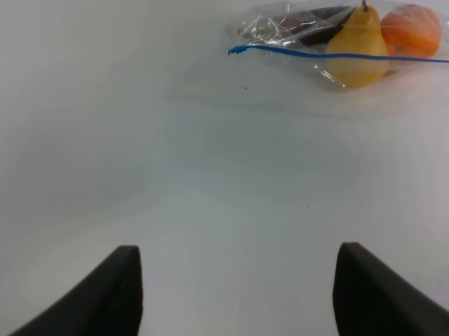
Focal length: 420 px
**Question:** I'd like to know the vertical offset, gripper frame, from my fingers' line to the pear at (360, 35). In centimeters, please. Round it. Say it as you would aloud.
**Answer:** up: three centimetres

**Question:** What distance along the pointing axis separates the jaws from the pear at (360, 35)? In centimeters, please. Round it. Say it as you would aloud.
**Answer:** thirty-seven centimetres

**Question:** Teleop check — nudging the hand 20 centimetres forward, would it still be short of the orange fruit at (410, 27)?
**Answer:** yes

**Question:** What lateral and vertical jog brings the TCP onto the line toward the orange fruit at (410, 27)? In centimeters, please. Round it. Say it as you would aloud.
**Answer:** right: twenty centimetres, then up: four centimetres

**Question:** Do I correct left or right to get aligned with the pear at (360, 35)?
**Answer:** right

